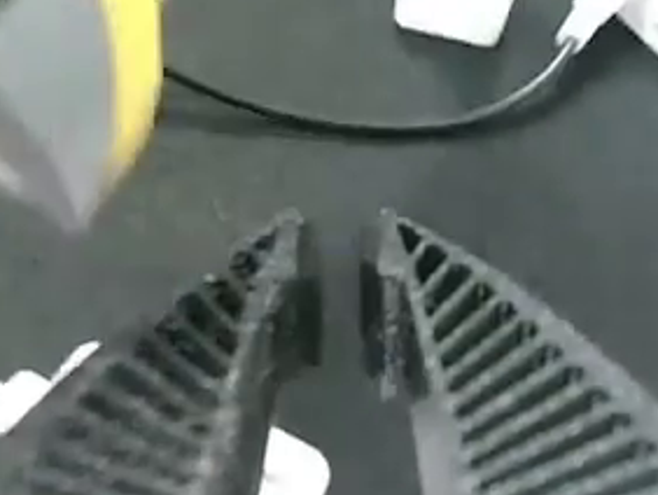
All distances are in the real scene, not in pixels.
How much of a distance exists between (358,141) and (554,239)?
5.4cm

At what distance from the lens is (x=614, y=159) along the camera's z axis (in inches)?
10.92

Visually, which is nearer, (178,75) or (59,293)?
(59,293)

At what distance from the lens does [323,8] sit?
0.284 meters

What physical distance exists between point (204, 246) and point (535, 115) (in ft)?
0.332

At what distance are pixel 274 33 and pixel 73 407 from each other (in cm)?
18.6

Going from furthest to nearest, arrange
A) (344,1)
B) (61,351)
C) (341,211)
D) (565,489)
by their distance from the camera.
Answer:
(344,1) → (341,211) → (61,351) → (565,489)

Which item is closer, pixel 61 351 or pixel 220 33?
pixel 61 351

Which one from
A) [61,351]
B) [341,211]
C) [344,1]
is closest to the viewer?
[61,351]

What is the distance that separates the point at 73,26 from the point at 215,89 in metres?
0.155

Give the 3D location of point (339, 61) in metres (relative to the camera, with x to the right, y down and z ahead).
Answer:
(0.002, -0.048, 0.273)

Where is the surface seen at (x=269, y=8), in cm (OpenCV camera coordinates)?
(-1.6, -6.3, 27.9)

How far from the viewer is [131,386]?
0.105m

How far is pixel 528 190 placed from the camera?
0.264m

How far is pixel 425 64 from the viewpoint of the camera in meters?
0.280

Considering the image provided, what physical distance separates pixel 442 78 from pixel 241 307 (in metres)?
0.174

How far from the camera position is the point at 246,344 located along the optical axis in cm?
11.0

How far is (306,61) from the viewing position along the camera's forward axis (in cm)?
27.0

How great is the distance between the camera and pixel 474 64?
11.23 inches

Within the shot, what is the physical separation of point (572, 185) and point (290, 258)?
0.514 ft

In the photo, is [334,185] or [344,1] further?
[344,1]

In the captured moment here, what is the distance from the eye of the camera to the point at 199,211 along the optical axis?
0.236 meters

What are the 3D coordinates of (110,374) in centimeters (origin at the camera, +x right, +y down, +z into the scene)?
(-2.0, 1.2, 10.5)
